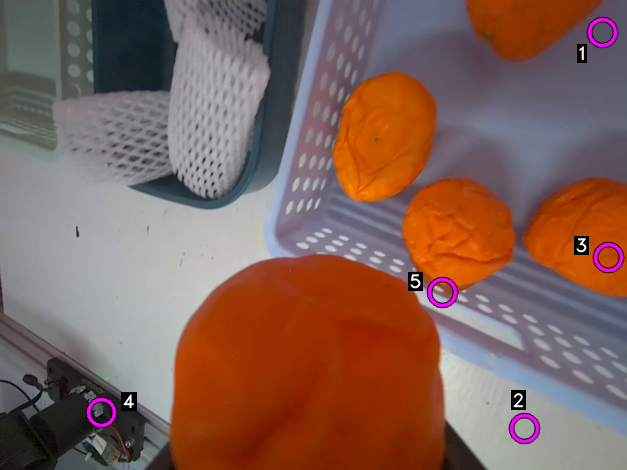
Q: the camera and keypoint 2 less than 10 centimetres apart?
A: no
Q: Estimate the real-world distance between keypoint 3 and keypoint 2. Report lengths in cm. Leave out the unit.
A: 15.0
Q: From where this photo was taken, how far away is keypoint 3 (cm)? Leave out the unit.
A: 15.2
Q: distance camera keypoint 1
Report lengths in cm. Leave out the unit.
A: 17.8
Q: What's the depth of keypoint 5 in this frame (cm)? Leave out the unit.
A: 18.7
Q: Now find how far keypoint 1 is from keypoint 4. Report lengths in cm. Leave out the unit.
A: 63.7
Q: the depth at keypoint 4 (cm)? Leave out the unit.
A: 42.4
